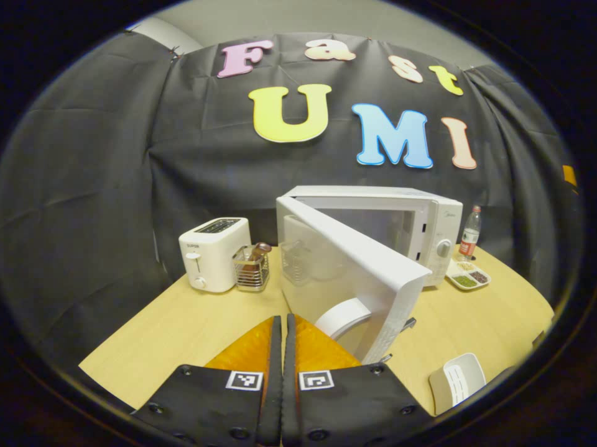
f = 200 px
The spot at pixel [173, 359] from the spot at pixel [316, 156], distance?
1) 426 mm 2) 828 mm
2) 828 mm
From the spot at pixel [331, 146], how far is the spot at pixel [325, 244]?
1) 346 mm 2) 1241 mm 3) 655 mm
3) 655 mm
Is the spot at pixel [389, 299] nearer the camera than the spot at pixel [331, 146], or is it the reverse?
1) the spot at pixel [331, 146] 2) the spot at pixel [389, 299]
2) the spot at pixel [389, 299]
